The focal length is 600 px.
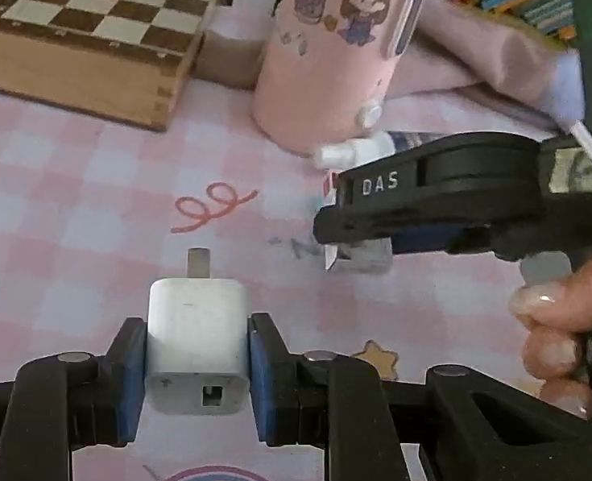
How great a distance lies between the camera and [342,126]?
0.381 metres

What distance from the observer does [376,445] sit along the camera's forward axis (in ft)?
0.255

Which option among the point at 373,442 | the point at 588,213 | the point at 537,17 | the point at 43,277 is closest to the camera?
the point at 373,442

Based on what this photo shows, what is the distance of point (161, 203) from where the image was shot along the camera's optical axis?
0.329m

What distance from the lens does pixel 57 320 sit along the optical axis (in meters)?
0.257

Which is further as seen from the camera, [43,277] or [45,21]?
[45,21]

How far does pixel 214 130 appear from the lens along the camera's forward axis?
38.9 centimetres

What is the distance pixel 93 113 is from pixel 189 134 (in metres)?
0.065

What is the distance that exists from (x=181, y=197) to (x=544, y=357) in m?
0.219

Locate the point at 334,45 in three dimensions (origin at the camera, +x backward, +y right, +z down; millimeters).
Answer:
(-342, 25, -114)

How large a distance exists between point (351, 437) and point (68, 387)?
0.043 meters

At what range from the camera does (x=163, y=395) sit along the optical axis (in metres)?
0.127

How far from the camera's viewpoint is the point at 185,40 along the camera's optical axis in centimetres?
36.5

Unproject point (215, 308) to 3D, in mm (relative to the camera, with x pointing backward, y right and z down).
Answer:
(-134, -18, 15)

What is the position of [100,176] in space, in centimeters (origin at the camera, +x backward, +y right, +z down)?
(-32.8, -11.1, -3.6)

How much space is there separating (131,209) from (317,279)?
10.8cm

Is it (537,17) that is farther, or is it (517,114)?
(537,17)

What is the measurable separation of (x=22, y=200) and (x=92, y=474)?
0.516 ft

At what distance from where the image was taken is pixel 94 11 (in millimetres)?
364

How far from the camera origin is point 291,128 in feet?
1.265

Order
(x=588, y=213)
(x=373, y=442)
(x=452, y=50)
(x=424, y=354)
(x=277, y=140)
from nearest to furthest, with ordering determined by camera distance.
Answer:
(x=373, y=442), (x=588, y=213), (x=424, y=354), (x=277, y=140), (x=452, y=50)

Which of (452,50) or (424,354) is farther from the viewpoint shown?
(452,50)

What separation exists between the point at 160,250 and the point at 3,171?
0.103 meters
